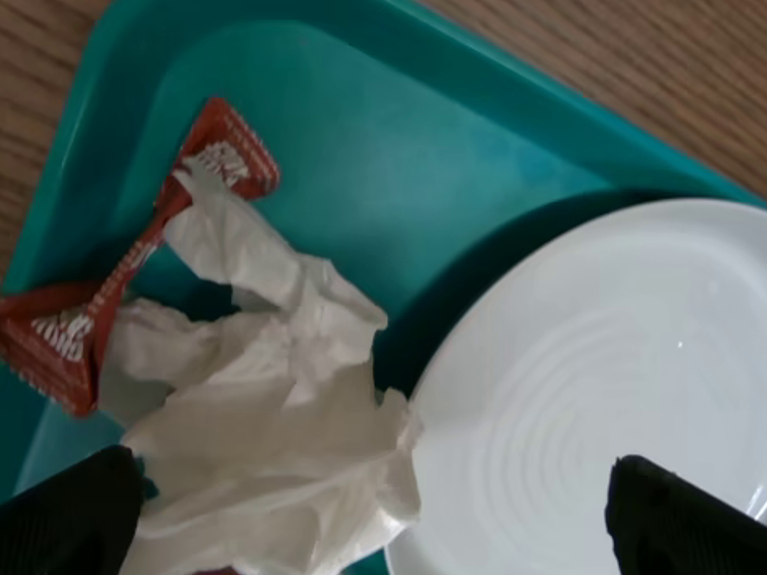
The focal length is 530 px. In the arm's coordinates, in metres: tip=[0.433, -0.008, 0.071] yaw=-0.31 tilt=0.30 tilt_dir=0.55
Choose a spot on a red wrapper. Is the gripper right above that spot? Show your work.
Red wrapper: pixel (43, 328)
Where the gripper would land: (347, 406)
Offset right in the picture ≈ -0.070 m
Offset up in the picture ≈ 0.015 m
Picture right, in the arm's axes = (cos(yaw), sin(yaw)) = (cos(-0.31), sin(-0.31)) = (0.952, -0.305)
Picture up, in the arm's axes = (-sin(yaw), cos(yaw)) = (0.305, 0.952)
Move = offset right · picture right + offset up · picture up = -0.070 · (0.952, -0.305) + 0.015 · (0.305, 0.952) = (-0.062, 0.036) m
New position = tip + move = (0.433, -0.008) + (-0.062, 0.036) = (0.371, 0.028) m
Distance to move = √((-0.062)² + 0.036²) = 0.072 m
Lined up (within 0.02 m)? 0.072 ≥ 0.02, so no
